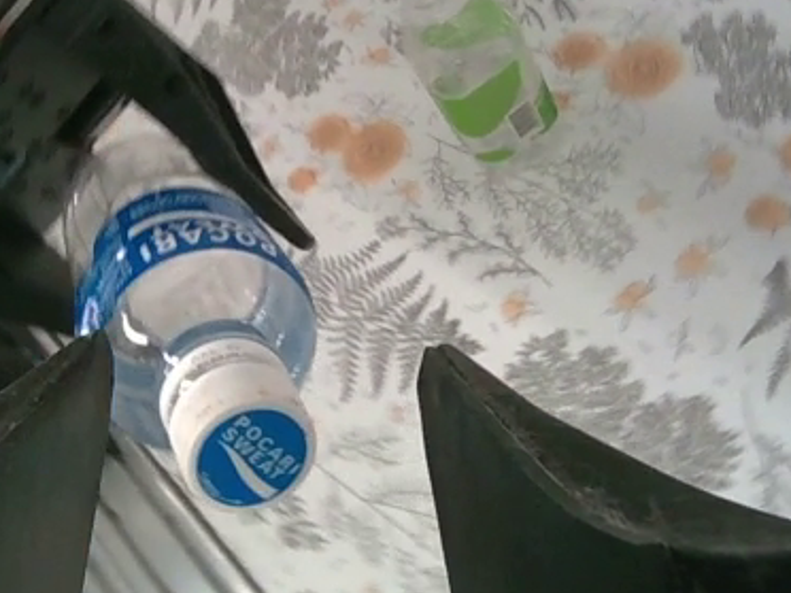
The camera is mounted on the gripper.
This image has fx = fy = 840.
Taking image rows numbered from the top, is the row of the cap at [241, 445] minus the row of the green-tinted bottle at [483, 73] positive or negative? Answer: positive
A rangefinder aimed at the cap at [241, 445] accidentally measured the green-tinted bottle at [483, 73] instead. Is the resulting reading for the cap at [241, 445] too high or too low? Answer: too high
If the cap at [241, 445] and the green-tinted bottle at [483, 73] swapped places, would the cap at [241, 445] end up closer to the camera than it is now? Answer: no
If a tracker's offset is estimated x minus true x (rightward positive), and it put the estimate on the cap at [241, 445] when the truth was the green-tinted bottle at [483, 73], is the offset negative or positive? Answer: negative
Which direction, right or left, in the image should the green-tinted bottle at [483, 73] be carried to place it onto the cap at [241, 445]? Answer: left
